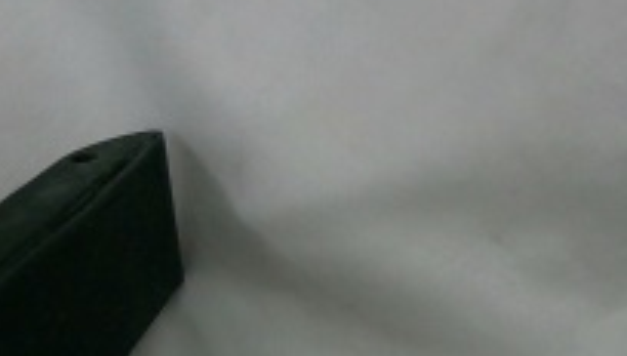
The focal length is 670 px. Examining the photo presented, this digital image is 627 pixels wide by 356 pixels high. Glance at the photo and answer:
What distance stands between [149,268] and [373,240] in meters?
0.027

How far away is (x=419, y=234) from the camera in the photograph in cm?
8.7

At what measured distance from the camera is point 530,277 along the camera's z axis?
8.5 cm

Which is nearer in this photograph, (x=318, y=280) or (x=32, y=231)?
(x=32, y=231)

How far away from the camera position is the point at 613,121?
86 mm

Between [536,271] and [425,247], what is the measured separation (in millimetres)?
15

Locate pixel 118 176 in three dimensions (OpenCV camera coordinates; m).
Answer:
(-0.021, 0.000, 0.080)

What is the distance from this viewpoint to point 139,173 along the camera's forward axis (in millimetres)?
83

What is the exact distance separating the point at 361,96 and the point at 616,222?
0.039m

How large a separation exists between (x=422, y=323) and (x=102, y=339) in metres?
0.036

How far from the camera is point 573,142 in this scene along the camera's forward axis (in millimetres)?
87

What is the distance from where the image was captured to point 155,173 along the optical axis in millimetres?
86

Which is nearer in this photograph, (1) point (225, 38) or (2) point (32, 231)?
(2) point (32, 231)

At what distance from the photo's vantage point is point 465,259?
0.086 metres

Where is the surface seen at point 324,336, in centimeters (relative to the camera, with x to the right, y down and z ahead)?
(0.2, 2.0, 8.8)

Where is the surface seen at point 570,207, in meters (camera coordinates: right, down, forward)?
(0.034, 0.004, 0.086)

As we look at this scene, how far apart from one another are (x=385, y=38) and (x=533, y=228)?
3.4 centimetres

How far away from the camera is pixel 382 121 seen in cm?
9.1

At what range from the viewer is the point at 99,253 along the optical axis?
76 mm

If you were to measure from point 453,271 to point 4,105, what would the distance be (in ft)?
0.216
